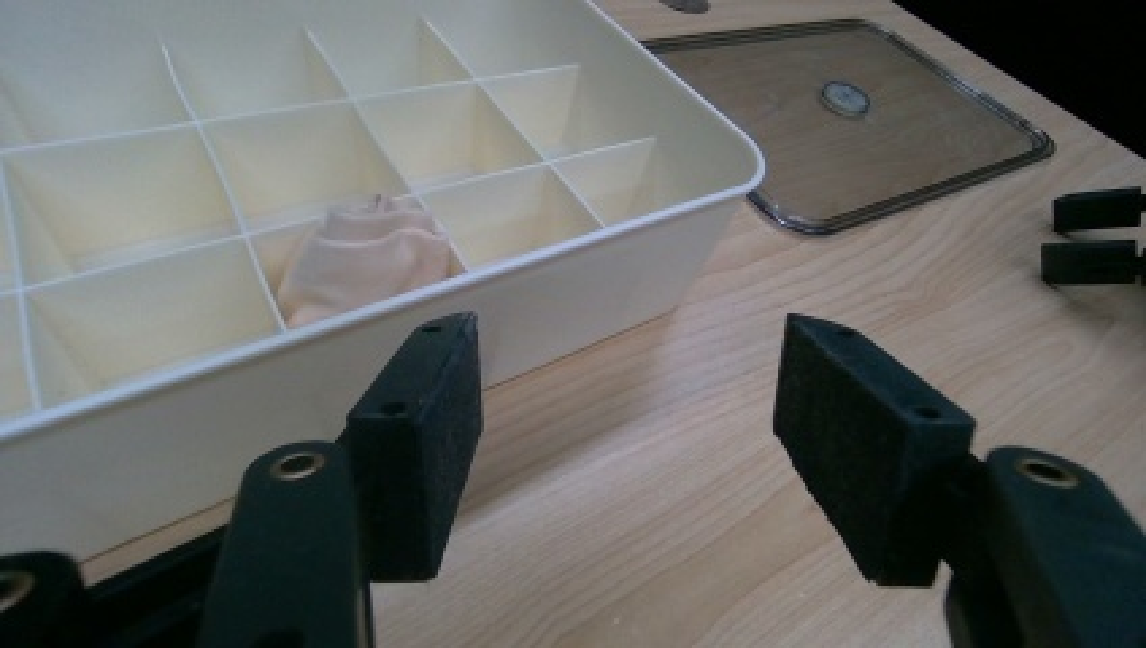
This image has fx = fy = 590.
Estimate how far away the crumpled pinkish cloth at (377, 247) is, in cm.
18.9
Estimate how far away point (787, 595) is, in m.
0.197
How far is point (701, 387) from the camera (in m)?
0.243
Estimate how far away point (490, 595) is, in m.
0.180
